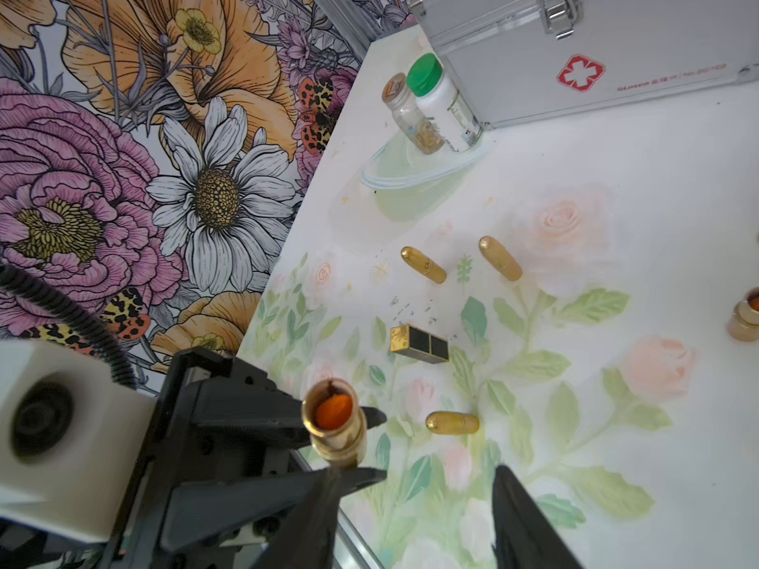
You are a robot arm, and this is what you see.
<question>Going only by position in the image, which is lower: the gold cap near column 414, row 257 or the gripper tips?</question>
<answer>the gripper tips</answer>
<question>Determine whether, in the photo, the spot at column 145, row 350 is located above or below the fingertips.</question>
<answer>above</answer>
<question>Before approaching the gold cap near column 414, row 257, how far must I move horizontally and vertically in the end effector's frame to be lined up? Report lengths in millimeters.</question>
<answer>2 millimeters left / 31 millimeters down</answer>
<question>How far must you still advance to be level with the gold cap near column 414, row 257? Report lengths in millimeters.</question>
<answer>roughly 266 millimeters</answer>
